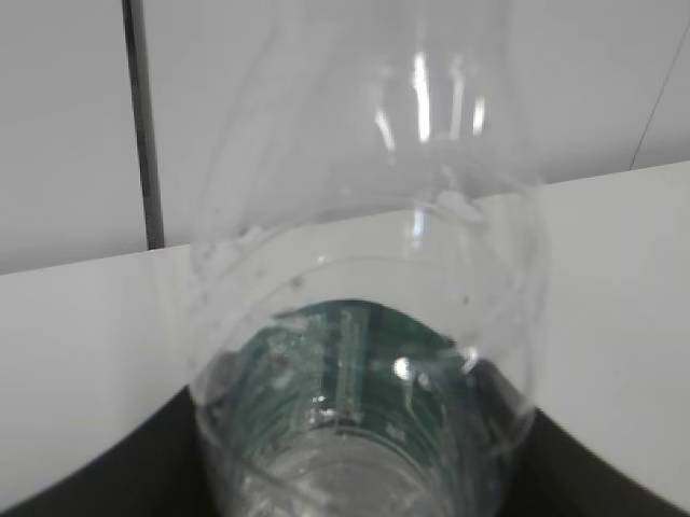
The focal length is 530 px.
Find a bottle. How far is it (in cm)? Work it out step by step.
Position in the image: (370, 242)
Edges: (191, 258), (544, 258)
Size in pixels = 544 - 191 = 353 px
True size: about 20.3 cm
Distance = focal length * true size / size in pixels = 530 * 20.3 / 353 = 30.5 cm
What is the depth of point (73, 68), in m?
0.228
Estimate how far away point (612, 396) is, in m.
0.225
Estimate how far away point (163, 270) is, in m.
0.266
